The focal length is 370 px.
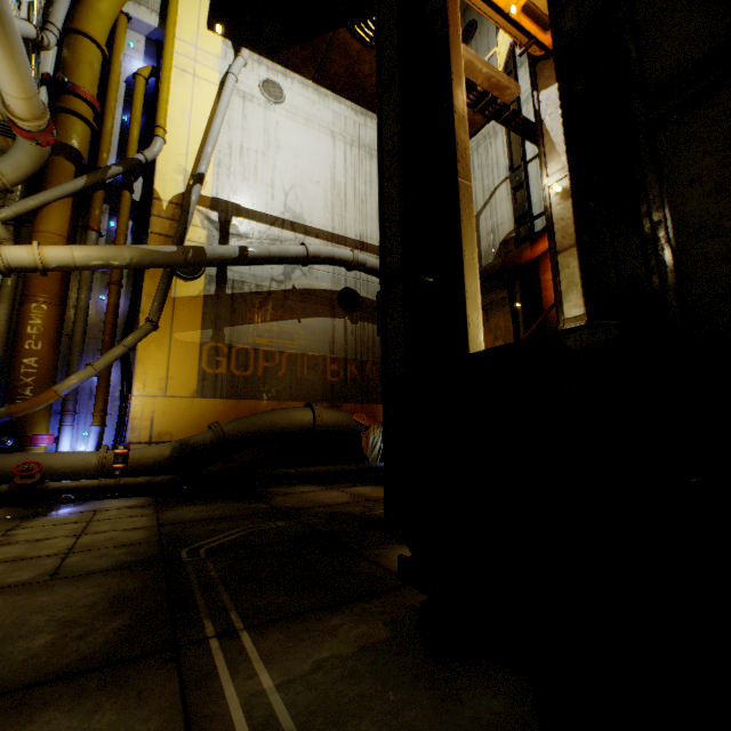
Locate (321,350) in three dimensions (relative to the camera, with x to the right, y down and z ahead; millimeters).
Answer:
(-1306, -458, 10852)

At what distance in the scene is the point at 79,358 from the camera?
7.94 metres

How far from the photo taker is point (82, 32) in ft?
28.4

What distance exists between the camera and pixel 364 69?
7266mm

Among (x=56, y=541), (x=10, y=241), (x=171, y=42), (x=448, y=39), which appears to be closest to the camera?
(x=56, y=541)

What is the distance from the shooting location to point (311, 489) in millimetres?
7121

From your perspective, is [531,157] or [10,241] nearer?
[10,241]

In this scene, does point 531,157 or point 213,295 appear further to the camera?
point 531,157

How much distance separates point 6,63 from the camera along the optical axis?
550cm

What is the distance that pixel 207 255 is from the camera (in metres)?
8.43

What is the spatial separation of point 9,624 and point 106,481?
16.7ft

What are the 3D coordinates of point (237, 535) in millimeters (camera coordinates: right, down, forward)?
(-1379, 1821, 3924)

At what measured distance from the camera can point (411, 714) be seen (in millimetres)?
1393

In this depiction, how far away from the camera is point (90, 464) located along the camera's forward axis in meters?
6.71

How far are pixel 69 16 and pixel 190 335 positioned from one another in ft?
28.6

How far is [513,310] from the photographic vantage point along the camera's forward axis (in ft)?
35.8

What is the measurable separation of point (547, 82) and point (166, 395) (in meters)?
10.8

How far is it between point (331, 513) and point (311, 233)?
8.91 meters

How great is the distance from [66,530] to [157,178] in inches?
338

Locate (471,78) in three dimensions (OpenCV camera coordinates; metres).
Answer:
(2.16, -5.88, 7.48)

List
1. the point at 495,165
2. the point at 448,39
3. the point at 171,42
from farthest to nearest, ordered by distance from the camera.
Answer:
the point at 495,165, the point at 171,42, the point at 448,39

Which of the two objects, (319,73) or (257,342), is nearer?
(319,73)

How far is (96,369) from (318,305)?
572 centimetres
